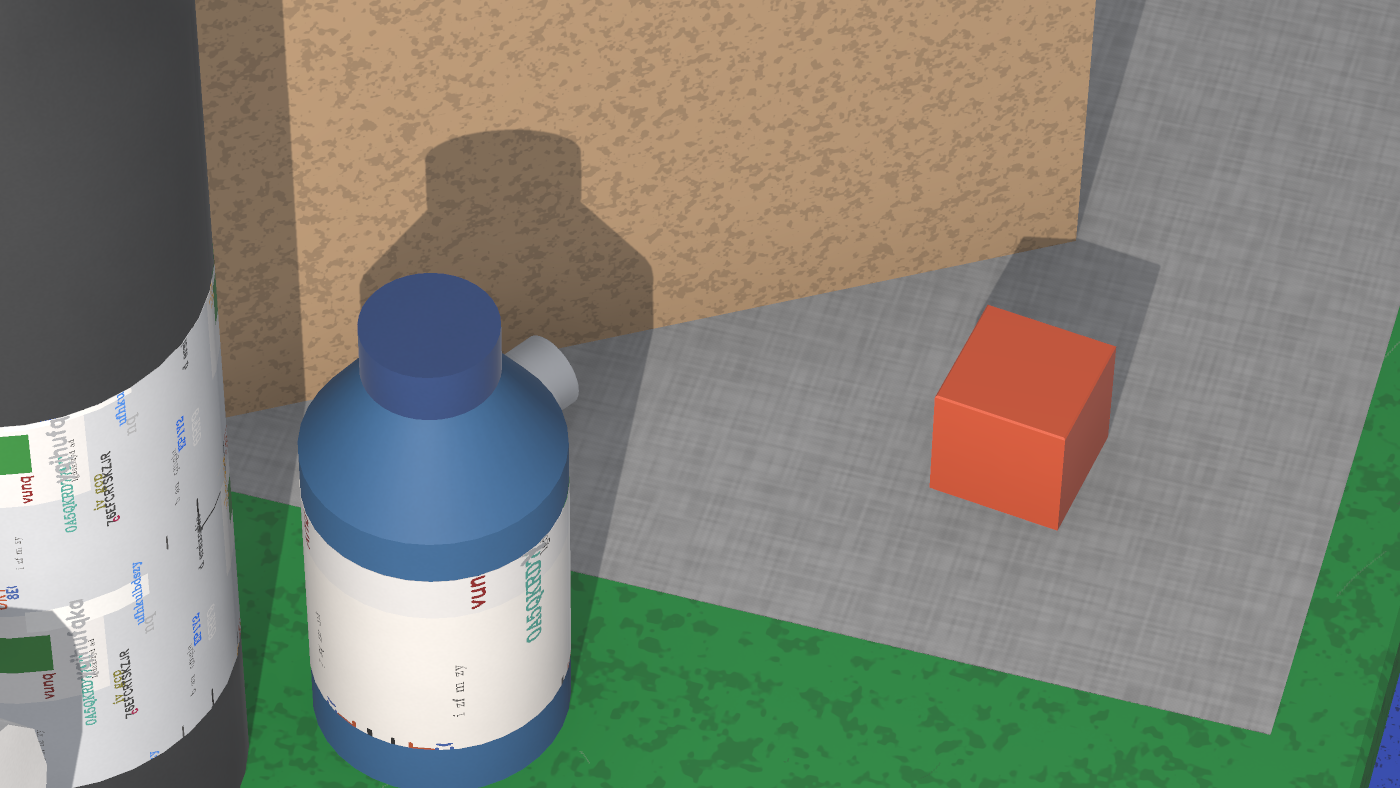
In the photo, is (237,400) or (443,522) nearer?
(443,522)

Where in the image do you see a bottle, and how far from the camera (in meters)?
(436, 545), 1.248 meters

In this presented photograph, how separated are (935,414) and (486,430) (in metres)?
0.144

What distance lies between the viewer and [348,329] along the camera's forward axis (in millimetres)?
1373

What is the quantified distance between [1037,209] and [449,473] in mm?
222

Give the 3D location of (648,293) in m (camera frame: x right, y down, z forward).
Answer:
(-0.012, -0.024, 1.394)

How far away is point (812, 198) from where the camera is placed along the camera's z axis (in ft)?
4.548

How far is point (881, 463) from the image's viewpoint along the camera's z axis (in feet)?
4.512

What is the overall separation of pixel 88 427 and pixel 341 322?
0.196m

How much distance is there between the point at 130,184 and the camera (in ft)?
3.745

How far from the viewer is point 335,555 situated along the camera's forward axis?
1.263 metres

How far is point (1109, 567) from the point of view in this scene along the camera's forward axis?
53.33 inches

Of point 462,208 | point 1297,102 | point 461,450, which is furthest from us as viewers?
point 1297,102

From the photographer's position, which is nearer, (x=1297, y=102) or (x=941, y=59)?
(x=941, y=59)

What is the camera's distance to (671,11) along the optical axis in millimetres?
1328

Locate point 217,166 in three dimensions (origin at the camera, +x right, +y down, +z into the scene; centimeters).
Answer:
(-10.7, -5.1, 132.2)

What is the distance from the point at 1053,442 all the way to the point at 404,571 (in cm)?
16.8

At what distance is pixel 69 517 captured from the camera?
1.196 meters
